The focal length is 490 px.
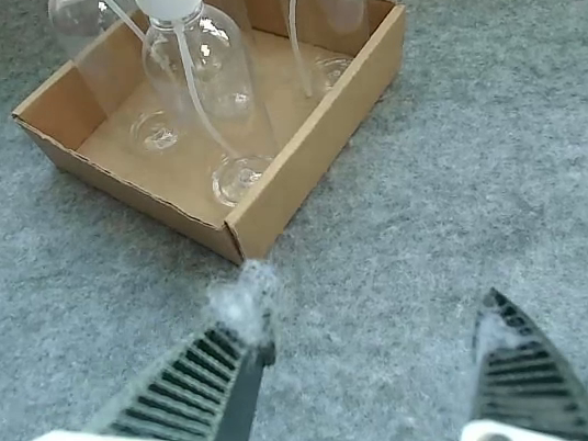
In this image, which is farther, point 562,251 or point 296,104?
point 296,104

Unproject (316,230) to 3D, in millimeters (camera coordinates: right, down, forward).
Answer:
(11, 5, 235)

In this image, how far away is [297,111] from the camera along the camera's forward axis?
278 millimetres

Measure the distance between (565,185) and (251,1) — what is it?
0.209 m

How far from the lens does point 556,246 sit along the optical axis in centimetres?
21.1

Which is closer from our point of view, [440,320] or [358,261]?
[440,320]

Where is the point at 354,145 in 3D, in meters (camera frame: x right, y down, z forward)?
(0.032, -0.039, 0.260)

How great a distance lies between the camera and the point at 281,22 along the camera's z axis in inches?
12.15

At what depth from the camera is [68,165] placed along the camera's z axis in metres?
0.265

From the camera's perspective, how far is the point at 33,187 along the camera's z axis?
283 mm

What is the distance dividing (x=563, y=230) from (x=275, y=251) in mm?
126

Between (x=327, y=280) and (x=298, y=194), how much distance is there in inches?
1.71

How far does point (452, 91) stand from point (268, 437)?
196 mm

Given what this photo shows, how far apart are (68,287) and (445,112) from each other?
0.211 m

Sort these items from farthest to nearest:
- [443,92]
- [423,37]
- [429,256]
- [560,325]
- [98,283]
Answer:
1. [423,37]
2. [443,92]
3. [98,283]
4. [429,256]
5. [560,325]

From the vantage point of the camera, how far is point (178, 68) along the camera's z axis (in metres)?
0.188

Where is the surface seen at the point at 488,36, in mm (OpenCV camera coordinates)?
(112, -105, 287)

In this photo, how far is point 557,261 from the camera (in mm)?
208

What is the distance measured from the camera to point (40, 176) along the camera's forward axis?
28.7 centimetres

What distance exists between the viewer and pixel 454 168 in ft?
0.793

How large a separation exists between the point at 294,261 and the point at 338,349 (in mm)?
46

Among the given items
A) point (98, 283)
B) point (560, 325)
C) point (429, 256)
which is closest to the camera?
point (560, 325)

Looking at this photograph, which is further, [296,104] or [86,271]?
[296,104]
